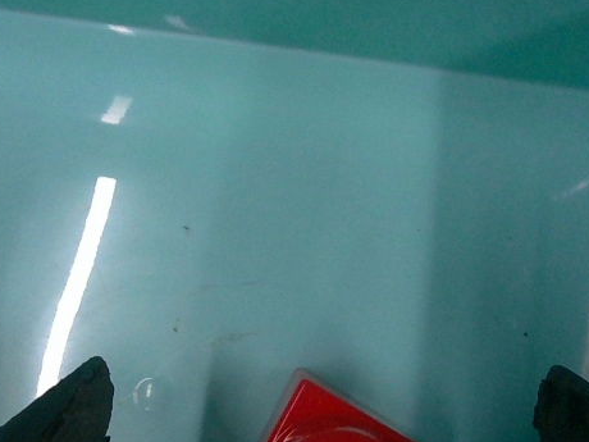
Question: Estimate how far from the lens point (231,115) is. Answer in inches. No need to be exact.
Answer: 6

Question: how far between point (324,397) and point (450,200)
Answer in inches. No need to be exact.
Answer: 3

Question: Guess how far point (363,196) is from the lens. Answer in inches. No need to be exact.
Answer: 6

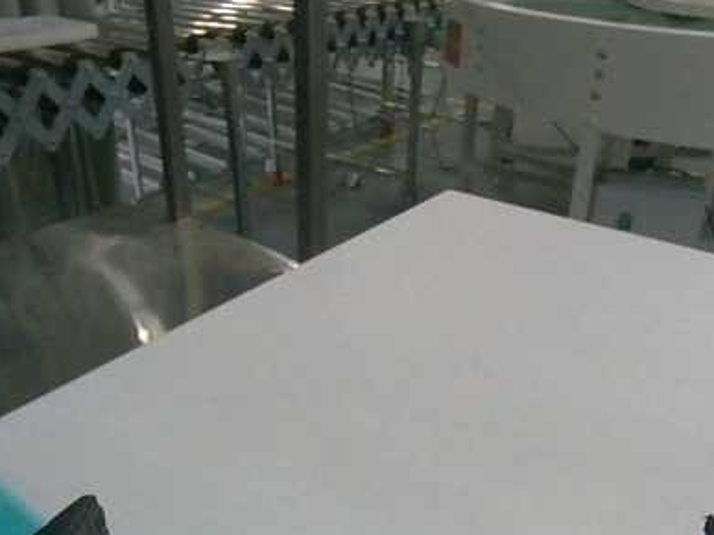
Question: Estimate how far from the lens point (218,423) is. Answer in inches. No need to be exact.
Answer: 21

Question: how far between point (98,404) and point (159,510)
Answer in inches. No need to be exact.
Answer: 5

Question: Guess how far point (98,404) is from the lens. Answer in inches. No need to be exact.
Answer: 21

